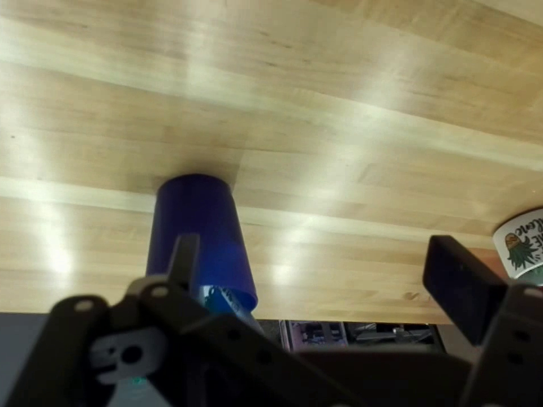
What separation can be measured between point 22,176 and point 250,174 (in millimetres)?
167

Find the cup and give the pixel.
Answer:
(202, 226)

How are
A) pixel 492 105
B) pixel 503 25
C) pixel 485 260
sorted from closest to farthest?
pixel 503 25 → pixel 492 105 → pixel 485 260

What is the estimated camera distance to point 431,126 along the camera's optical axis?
307mm

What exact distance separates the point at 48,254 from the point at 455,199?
0.387m

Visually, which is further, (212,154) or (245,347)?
(212,154)

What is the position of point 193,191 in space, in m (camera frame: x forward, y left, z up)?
(0.294, 0.056, 0.009)

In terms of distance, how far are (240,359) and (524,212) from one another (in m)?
0.444

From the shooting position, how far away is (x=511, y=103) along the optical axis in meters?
0.298

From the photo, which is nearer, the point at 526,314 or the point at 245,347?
the point at 245,347

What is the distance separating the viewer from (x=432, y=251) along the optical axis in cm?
16.2

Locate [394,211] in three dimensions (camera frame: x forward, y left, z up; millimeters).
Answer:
(404, -116, -7)

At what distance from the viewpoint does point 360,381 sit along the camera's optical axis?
3.40 inches

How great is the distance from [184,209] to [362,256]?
0.870 feet

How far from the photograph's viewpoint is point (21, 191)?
0.986ft

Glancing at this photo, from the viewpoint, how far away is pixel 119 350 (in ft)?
0.352

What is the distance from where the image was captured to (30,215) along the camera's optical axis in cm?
32.8

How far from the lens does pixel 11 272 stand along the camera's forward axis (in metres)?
0.401
